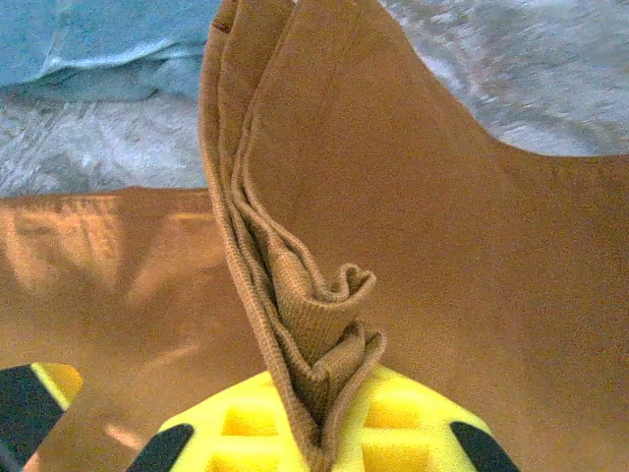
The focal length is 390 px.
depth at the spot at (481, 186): 23.7cm
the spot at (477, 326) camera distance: 21.8cm
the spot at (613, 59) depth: 23.6cm
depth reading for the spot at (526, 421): 20.6cm
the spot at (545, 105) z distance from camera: 24.6cm
